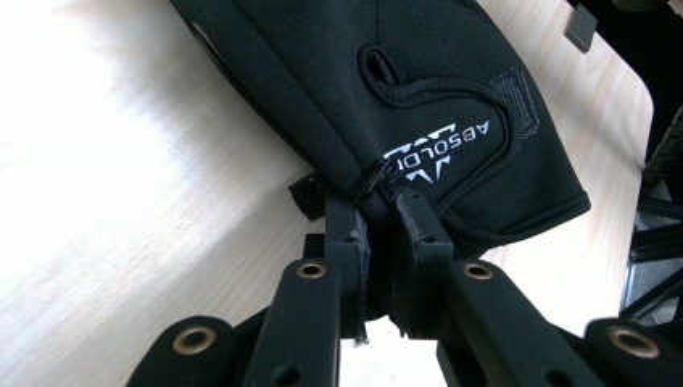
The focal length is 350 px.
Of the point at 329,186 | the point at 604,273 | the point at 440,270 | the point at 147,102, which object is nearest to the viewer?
the point at 440,270

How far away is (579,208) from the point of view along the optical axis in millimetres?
109

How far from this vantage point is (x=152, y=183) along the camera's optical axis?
0.361 feet

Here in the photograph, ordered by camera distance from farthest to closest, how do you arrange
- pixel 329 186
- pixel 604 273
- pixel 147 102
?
1. pixel 604 273
2. pixel 147 102
3. pixel 329 186

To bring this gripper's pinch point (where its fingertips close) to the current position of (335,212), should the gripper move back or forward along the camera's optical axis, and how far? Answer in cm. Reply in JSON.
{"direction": "back", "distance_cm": 2.7}

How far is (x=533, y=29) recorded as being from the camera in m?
0.229

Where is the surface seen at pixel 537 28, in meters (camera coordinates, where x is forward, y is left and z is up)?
(0.230, -0.130, 0.110)

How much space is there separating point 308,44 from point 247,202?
58 mm

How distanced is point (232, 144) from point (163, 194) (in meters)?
0.029

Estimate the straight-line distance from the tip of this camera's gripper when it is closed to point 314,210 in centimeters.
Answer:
2.0

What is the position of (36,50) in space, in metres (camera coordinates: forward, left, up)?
(0.110, 0.096, 0.045)

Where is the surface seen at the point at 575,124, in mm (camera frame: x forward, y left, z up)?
(212, -143, 42)

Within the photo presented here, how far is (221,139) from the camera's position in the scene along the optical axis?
0.405 feet

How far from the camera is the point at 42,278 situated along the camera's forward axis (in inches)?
3.63

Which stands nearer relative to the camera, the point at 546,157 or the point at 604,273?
the point at 546,157

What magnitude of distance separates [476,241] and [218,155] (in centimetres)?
8.8

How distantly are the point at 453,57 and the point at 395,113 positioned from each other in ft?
0.087

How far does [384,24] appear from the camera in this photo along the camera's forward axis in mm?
98

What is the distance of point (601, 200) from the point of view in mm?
198

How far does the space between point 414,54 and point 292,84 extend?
39 millimetres

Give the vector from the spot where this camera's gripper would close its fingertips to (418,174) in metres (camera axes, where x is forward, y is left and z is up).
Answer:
(-0.019, -0.011, 0.012)

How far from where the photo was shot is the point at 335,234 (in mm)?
78

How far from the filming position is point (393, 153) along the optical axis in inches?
3.62

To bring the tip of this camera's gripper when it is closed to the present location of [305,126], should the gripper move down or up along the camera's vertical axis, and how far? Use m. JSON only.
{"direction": "up", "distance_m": 0.024}

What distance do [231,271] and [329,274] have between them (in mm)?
54

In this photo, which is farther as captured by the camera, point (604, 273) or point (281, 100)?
point (604, 273)

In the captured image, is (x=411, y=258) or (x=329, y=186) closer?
(x=411, y=258)
